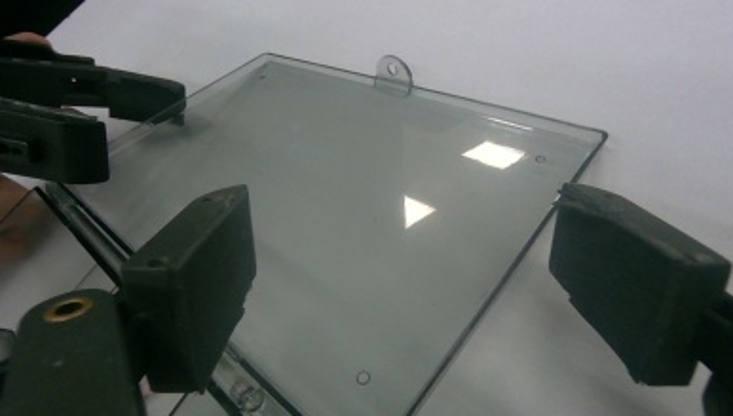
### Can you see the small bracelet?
no

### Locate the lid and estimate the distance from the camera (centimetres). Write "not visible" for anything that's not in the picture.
<352, 204>, 16.5 cm

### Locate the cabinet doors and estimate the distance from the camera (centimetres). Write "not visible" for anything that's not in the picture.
not visible

